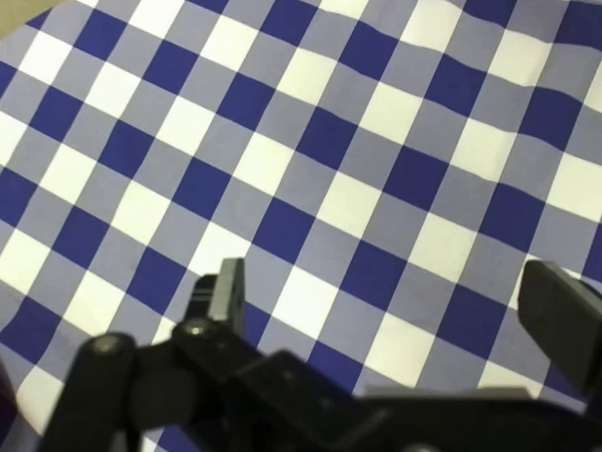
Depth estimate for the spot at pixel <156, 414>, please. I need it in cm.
11.1 cm.
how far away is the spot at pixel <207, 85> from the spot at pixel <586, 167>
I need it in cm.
32.3 cm.
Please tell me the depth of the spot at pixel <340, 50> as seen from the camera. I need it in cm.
44.5 cm.
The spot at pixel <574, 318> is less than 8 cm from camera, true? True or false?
False.
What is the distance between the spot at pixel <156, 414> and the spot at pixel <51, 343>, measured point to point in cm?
36.2 cm.
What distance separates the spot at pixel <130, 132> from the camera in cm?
45.0 cm.
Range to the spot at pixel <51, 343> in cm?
42.1 cm.
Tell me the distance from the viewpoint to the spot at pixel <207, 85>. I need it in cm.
45.2 cm.
